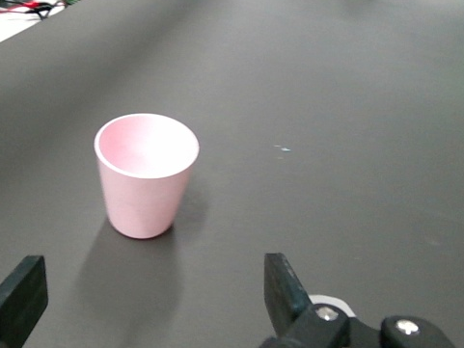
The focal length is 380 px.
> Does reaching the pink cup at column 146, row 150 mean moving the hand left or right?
Left
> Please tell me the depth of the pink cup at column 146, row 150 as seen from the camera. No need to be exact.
0.32 metres
